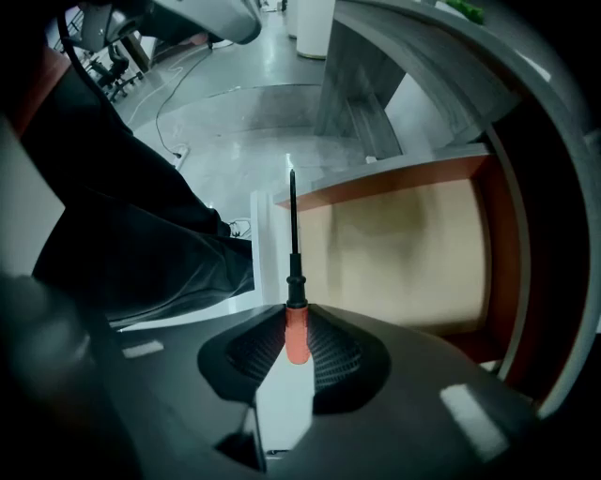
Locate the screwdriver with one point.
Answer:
(292, 245)

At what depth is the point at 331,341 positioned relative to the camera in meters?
0.075

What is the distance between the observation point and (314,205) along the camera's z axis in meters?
0.177

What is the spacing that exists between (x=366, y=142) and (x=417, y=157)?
509 millimetres

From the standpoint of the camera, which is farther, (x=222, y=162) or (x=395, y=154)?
(x=222, y=162)

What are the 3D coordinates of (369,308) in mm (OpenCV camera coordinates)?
(88, 91, 154)

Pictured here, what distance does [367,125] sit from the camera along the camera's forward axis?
46.8 cm

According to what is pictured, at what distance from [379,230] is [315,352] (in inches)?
5.46

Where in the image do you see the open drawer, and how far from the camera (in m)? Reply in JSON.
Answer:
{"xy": [404, 245], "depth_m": 0.135}

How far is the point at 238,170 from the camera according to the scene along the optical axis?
0.727 meters

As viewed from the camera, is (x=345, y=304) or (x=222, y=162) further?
(x=222, y=162)

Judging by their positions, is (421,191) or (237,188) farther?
(237,188)

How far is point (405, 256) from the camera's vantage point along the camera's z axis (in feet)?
0.442

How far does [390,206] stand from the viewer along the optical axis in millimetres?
141

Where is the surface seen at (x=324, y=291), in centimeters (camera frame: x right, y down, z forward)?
(3.7, 7.8, 18.9)

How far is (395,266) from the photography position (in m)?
0.141

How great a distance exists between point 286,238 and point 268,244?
0.034 m

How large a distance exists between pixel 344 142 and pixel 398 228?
33.35 inches

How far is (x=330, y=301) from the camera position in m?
0.184
